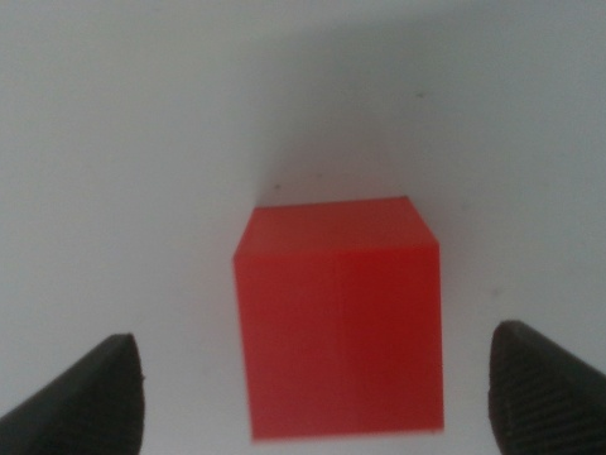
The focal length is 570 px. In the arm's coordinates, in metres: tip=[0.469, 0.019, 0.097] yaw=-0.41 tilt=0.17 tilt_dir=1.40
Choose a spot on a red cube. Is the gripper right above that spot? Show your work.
Red cube: at (337, 320)
Going straight down, the gripper lands at: (326, 328)
Error right in the picture ≈ 0.003 m
Error up in the picture ≈ 0.001 m
Picture right, in the arm's axes = (cos(yaw), sin(yaw)) = (cos(-0.41), sin(-0.41)) = (0.917, -0.399)
Picture up, in the arm's axes = (-sin(yaw), cos(yaw)) = (0.399, 0.917)
Move = error right × picture right + error up × picture up = 0.003 × (0.917, -0.399) + 0.001 × (0.399, 0.917) = (0.003, 0.000) m
Goal = tip + move = (0.469, 0.019) + (0.003, 0.000) = (0.472, 0.019) m
Length of the move = √(0.003² + 0.000²) = 0.003 m
Lined up (within 0.02 m)? 0.003 < 0.02, so yes
